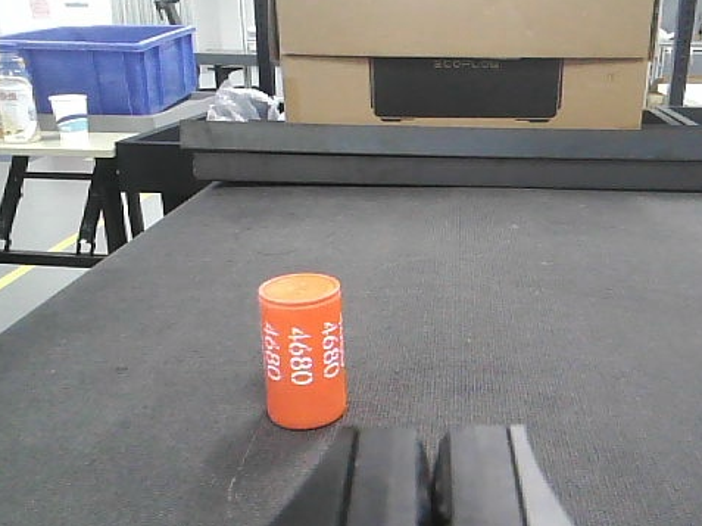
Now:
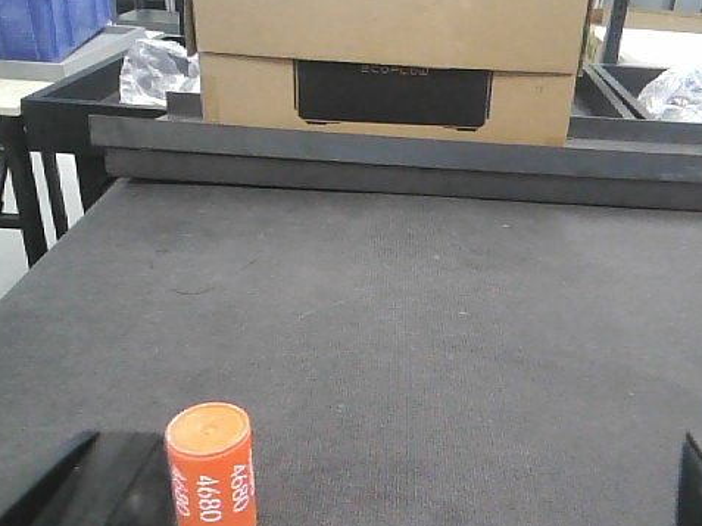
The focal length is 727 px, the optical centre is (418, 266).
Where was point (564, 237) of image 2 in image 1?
[645, 213]
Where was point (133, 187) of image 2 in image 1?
[218, 190]
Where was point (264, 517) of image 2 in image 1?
[353, 403]
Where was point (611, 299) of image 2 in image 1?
[701, 254]
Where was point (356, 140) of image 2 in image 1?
[430, 133]
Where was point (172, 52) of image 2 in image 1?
[254, 97]
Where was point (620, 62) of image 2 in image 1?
[686, 105]
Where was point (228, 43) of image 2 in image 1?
[309, 44]
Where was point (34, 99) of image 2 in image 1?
[128, 142]
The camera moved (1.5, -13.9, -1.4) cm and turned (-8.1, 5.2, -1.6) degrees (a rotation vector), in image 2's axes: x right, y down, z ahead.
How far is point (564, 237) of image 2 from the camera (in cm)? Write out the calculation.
In image 1: (645, 213)
Lens distortion: small
Without the rotation = (645, 213) rotated by (8.1, -5.2, 1.6) degrees = (581, 116)
Disparity in y = 116 - 237 = -121 px
Pixels from centre = 116 - 266 = -150 px
Depth = (focal length * move down - pixels from centre * move ahead) / disparity = (727 * (-13.9) - (-150) * (-1.4)) / (-121) = (-10105.3 - 210) / (-121) = -10315.3 / (-121) = 85.3 cm
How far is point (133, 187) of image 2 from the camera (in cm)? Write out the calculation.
In image 1: (218, 190)
Lens distortion: small
Without the rotation = (218, 190) rotated by (8.1, -5.2, 1.6) degrees = (142, 73)
Disparity in y = 73 - 187 = -114 px
Pixels from centre = 73 - 266 = -193 px
Depth = (focal length * move down - pixels from centre * move ahead) / disparity = (727 * (-13.9) - (-193) * (-1.4)) / (-114) = (-10105.3 - 270.2) / (-114) = -10375.5 / (-114) = 91.0 cm
